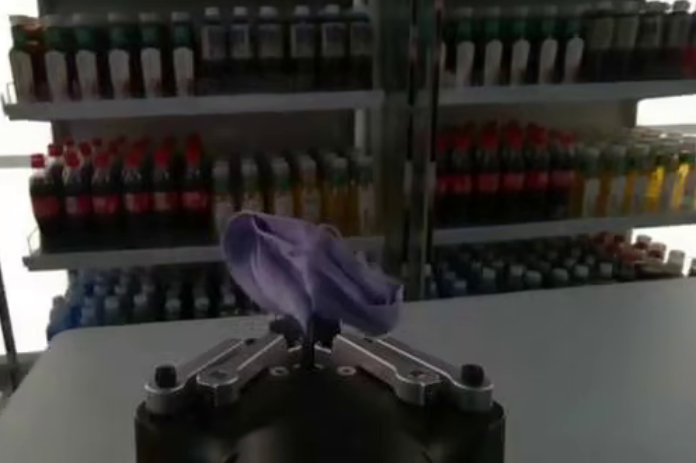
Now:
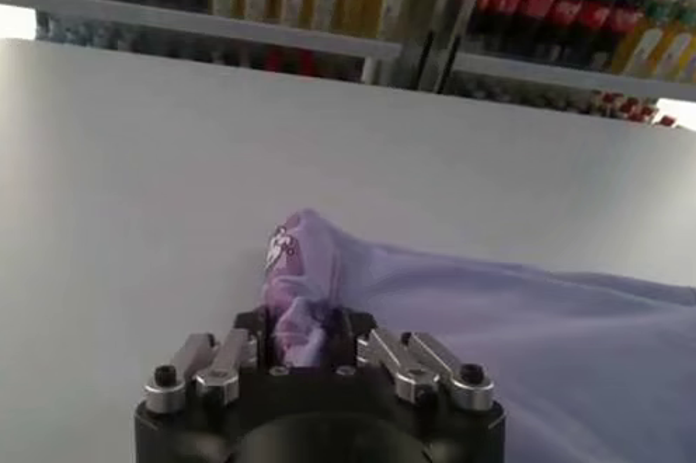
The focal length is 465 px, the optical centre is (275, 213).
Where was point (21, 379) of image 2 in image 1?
out of view
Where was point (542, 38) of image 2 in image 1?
[502, 205]
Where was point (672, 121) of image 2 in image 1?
[648, 239]
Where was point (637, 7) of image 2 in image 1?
[570, 166]
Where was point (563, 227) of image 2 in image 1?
[549, 427]
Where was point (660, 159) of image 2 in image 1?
[622, 325]
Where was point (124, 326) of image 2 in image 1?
out of view
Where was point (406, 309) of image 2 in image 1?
out of view
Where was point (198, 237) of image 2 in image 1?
out of view
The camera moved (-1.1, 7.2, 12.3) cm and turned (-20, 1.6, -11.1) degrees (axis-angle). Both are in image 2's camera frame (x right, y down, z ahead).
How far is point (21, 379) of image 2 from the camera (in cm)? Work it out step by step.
In image 1: out of view, so can't triangulate
Depth by eye ≈ 19.5 cm
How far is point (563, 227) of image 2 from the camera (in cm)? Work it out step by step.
In image 1: (549, 427)
Lens distortion: small
Without the rotation = (549, 427) rotated by (20, -1.6, 11.1) degrees = (479, 291)
Disparity in x = 479 - 563 = -84 px
Pixels from centre = 479 - 275 = 204 px
Depth = (focal length × move right - pixels from centre × move ahead) / disparity = (465 × (-1.1) - 204 × 12.3) / (-84) = (-511.5 - 2509.2) / (-84) = -3020.7 / (-84) = 36.0 cm
